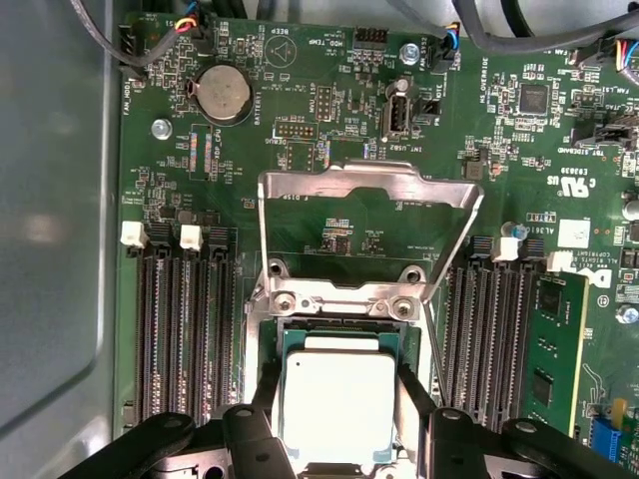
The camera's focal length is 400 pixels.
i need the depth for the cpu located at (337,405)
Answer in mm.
around 153 millimeters

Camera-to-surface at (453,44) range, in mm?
around 139 millimeters

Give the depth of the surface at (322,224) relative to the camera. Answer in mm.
around 160 millimeters

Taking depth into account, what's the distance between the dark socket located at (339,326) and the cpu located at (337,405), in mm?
around 30 millimeters

